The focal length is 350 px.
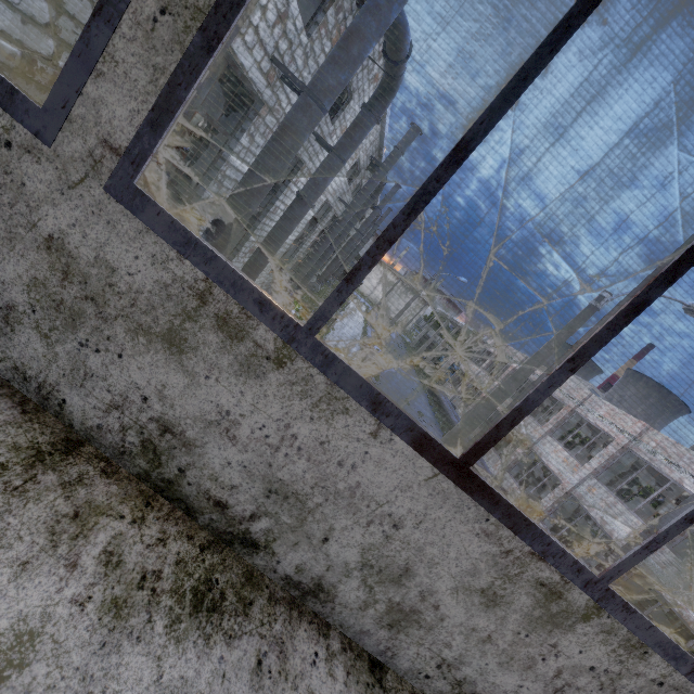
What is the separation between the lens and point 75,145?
1.07 metres

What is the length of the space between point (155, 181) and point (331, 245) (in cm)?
1319

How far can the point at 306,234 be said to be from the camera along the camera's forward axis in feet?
68.7

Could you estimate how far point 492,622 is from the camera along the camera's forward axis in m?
1.37

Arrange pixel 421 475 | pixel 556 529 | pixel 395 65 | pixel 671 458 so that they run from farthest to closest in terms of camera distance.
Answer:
1. pixel 556 529
2. pixel 671 458
3. pixel 395 65
4. pixel 421 475

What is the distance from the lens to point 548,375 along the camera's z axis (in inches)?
44.8

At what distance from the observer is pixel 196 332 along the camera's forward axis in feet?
3.87

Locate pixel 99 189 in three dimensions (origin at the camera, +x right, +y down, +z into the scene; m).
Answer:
(-0.78, -0.50, 1.10)

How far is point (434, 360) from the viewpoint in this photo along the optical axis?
198 feet

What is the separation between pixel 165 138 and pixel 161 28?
0.91 ft

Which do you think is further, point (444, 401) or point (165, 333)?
point (444, 401)

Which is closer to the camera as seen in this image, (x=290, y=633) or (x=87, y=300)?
(x=87, y=300)

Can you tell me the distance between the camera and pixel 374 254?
108cm

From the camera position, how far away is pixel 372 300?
75.7m

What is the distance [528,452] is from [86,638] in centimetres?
2536

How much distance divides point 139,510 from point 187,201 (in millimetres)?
8285

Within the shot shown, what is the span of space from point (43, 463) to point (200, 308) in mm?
722

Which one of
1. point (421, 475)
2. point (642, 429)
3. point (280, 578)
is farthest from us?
point (642, 429)

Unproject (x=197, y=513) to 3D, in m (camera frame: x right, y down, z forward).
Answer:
(-0.58, 0.65, 1.34)

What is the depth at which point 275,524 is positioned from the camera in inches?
52.4

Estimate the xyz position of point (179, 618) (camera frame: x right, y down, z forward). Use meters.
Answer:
(-0.52, 0.84, 1.07)

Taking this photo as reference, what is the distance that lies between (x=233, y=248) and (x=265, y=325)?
12.5m

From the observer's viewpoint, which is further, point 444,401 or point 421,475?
point 444,401
